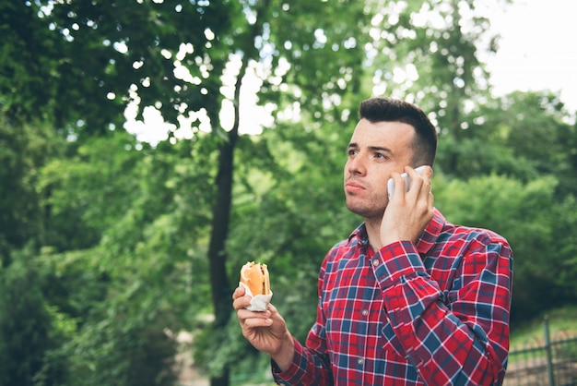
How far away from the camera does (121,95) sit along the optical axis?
12.2 ft

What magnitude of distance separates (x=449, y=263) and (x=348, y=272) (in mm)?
512

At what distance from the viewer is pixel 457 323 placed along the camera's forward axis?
1.40m

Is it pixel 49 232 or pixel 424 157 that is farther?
pixel 49 232

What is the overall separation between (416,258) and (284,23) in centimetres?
701

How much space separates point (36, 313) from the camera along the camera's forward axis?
10742 millimetres

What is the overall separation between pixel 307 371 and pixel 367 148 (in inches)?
40.1

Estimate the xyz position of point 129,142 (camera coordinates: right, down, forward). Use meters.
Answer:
(-2.68, -0.85, 7.74)

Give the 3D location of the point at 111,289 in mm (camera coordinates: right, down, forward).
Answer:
(-4971, 2699, 12891)

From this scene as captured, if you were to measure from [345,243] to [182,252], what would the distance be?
22.5ft

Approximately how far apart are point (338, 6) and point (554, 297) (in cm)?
1423

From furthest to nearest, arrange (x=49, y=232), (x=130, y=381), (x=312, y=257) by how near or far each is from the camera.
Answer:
(x=49, y=232), (x=130, y=381), (x=312, y=257)

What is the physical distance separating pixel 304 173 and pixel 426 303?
23.7 ft

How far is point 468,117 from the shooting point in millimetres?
20656

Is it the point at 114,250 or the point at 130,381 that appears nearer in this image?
the point at 114,250

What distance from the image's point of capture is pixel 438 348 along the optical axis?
138cm

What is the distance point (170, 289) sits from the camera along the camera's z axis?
8.56 m

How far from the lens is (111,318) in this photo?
8586 millimetres

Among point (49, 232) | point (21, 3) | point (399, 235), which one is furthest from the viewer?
point (49, 232)

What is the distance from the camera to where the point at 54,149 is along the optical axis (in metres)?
19.4

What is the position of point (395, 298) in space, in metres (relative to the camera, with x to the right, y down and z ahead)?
(0.35, 0.34, 1.50)

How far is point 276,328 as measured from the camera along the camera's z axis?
1.90m

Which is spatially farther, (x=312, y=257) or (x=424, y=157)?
(x=312, y=257)
